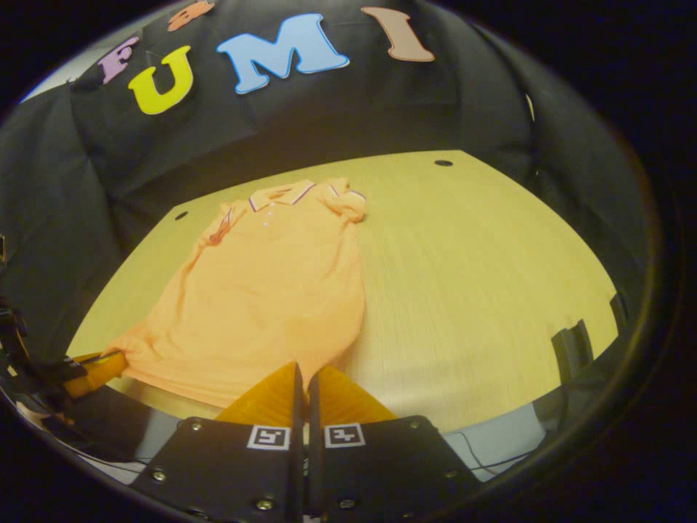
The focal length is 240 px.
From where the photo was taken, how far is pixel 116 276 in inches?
15.82

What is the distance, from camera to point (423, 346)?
214 mm

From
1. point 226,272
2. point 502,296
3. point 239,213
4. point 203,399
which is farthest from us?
point 239,213

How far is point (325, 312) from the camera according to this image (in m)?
0.256

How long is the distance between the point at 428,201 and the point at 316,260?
26.0 cm

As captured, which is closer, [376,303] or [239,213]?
[376,303]

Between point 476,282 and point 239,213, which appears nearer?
point 476,282

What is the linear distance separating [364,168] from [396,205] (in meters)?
0.255

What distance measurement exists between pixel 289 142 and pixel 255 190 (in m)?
0.205

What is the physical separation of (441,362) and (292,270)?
0.238m

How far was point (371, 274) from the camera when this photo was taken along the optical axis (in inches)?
11.88

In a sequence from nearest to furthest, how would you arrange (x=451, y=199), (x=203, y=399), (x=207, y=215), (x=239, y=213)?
(x=203, y=399), (x=451, y=199), (x=239, y=213), (x=207, y=215)

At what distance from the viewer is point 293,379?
0.112 m

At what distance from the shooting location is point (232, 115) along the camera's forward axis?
0.503 meters

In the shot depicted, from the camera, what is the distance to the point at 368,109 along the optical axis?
545 millimetres

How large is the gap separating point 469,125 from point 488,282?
648 mm

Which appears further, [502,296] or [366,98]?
[366,98]

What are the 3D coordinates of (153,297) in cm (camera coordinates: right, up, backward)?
(-35.7, -7.5, -31.5)

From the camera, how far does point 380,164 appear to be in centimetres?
61.9

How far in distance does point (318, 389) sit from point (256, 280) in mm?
246

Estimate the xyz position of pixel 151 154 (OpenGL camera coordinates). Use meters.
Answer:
(-0.671, 0.458, -0.517)

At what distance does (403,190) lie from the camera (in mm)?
475

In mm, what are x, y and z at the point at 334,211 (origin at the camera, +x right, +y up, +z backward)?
(-24, 106, -428)
